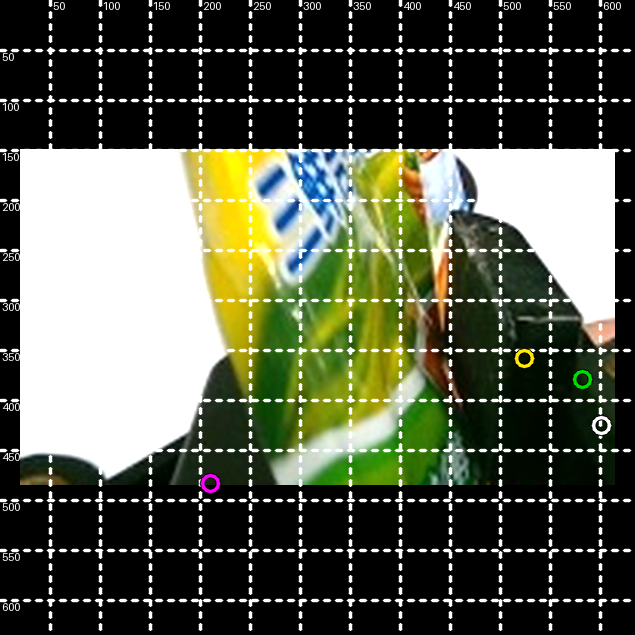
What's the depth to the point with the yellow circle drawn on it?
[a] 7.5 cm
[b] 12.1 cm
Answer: a
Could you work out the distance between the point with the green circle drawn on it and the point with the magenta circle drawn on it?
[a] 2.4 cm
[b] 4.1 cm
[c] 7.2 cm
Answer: b
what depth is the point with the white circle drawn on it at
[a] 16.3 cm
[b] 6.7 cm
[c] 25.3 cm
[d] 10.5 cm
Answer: b
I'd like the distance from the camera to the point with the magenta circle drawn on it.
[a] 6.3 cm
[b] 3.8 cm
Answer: a
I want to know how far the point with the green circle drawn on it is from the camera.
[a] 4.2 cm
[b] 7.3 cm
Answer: b
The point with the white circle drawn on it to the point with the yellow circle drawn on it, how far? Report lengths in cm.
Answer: 1.1 cm
